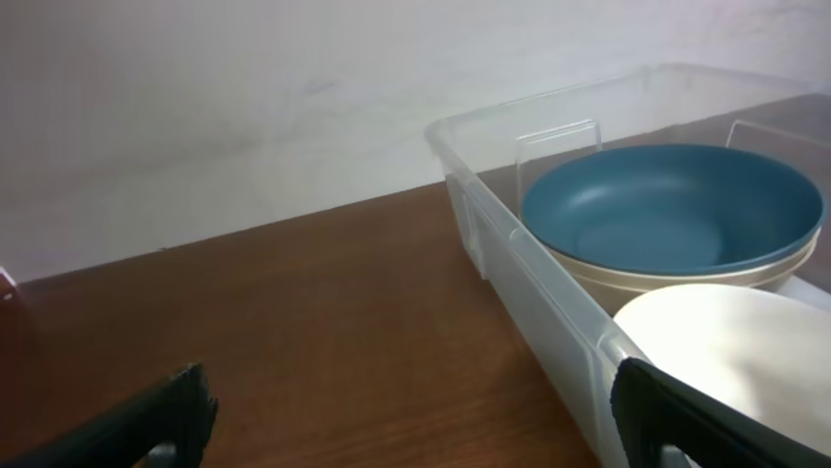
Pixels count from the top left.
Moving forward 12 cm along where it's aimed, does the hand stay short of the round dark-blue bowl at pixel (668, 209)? Yes.
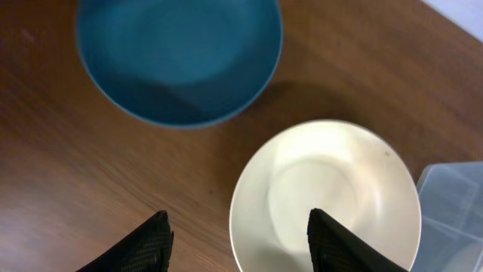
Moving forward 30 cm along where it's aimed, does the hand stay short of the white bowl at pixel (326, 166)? No.
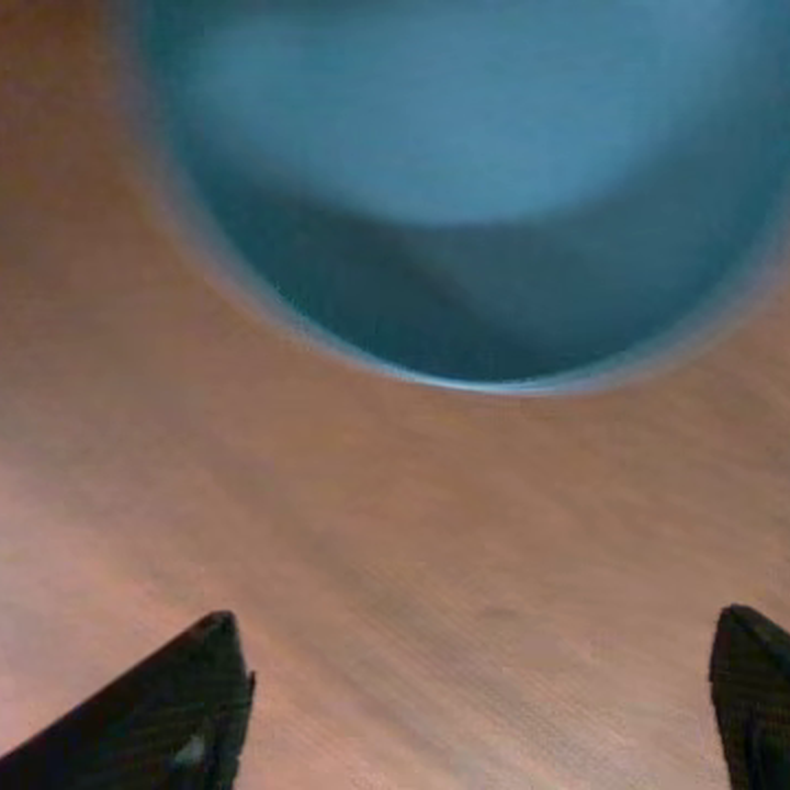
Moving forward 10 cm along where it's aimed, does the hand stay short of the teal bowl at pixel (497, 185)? Yes.
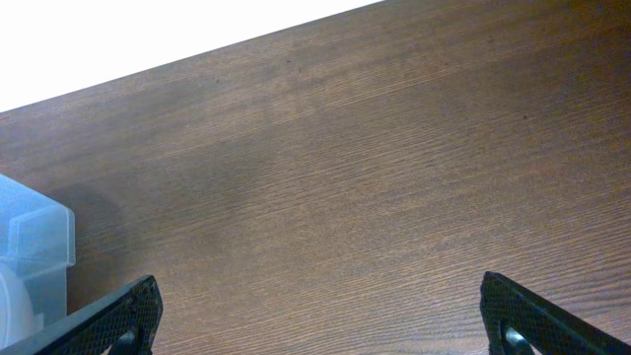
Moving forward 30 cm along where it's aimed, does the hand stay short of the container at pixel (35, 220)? No.
